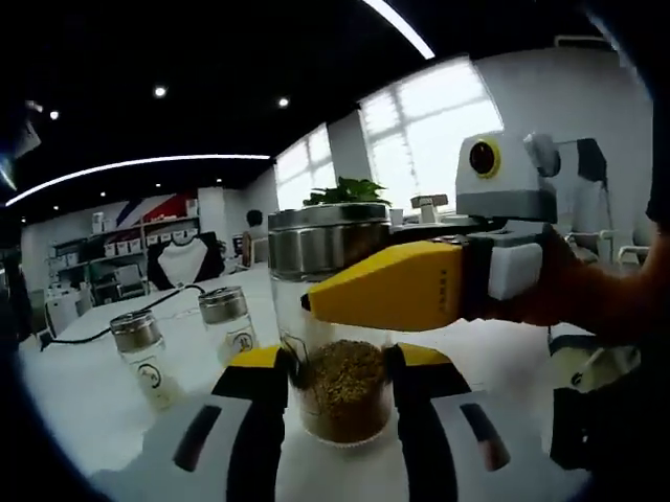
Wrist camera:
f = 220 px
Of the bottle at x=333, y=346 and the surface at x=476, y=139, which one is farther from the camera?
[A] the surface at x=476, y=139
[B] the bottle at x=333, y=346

[A]

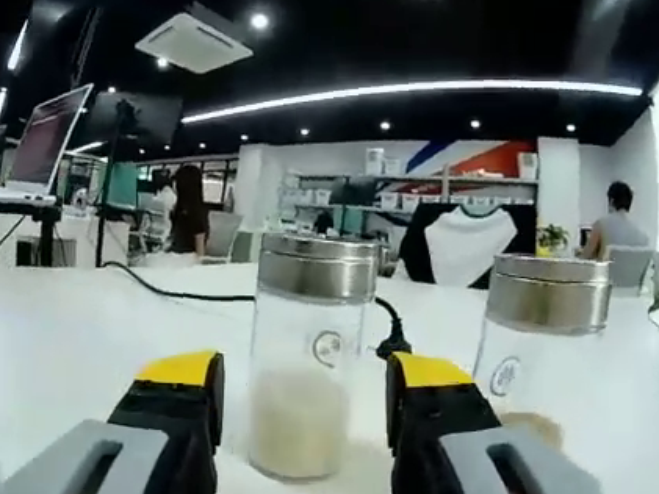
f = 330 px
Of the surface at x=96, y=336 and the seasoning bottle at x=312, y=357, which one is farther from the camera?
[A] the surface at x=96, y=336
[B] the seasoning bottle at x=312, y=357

[A]

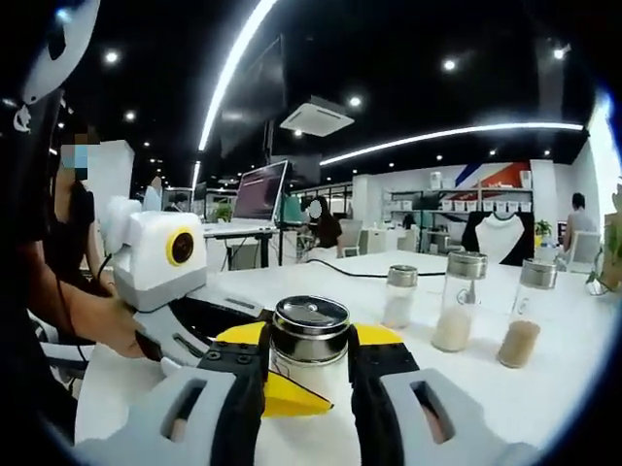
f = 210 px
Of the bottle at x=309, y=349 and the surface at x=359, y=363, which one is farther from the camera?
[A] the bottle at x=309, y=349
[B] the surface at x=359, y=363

[A]

